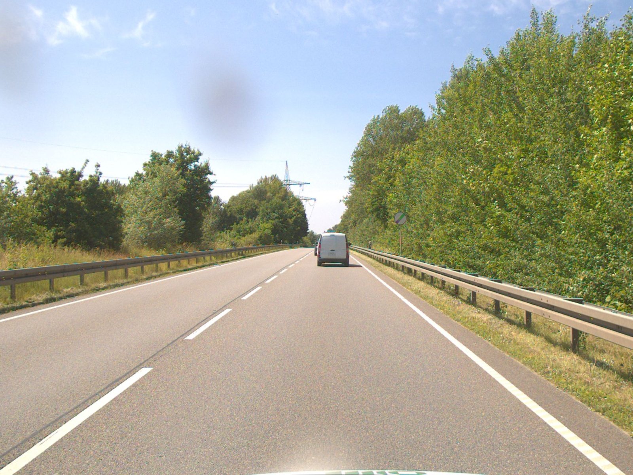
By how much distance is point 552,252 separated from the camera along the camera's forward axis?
42.6ft

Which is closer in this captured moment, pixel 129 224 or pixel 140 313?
pixel 140 313

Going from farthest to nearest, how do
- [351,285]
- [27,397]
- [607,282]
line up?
[351,285], [607,282], [27,397]

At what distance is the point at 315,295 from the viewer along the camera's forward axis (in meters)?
16.8

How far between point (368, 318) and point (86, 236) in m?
23.6

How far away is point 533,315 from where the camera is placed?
10.4 metres

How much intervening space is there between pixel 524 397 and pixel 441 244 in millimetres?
20356

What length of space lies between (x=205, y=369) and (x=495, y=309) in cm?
706

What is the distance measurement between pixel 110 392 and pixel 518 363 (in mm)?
4741

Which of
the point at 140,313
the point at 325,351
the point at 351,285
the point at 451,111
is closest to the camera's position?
the point at 325,351

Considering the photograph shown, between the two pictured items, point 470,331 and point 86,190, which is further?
point 86,190

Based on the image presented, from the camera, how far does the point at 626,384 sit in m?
6.48

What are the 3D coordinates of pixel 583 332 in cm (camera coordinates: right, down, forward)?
(354, 120, 834)

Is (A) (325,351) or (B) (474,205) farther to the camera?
(B) (474,205)

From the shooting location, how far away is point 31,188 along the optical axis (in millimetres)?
32959

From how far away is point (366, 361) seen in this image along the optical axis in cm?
792

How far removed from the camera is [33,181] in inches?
1336

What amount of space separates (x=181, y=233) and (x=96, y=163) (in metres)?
14.0

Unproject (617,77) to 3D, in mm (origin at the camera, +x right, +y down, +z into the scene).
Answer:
(6429, -3247, 13389)

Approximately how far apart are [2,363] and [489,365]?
19.2 feet

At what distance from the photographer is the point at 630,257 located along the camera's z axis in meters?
10.3

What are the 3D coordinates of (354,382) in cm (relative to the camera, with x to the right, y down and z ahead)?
(41, 147, 679)

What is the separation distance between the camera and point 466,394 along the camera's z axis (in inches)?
248
